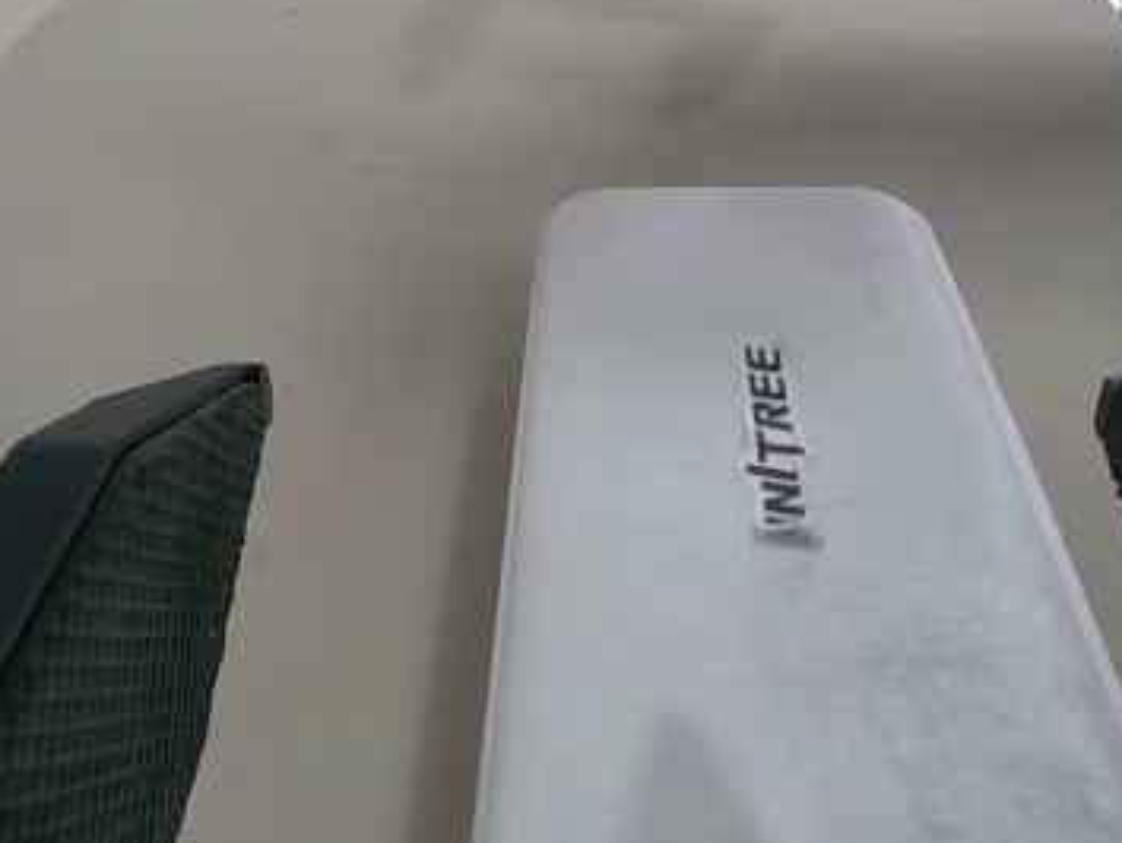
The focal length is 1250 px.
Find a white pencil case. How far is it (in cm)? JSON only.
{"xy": [812, 663], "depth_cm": 16.3}
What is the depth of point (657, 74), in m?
0.380
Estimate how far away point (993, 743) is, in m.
0.151
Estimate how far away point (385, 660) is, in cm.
19.0
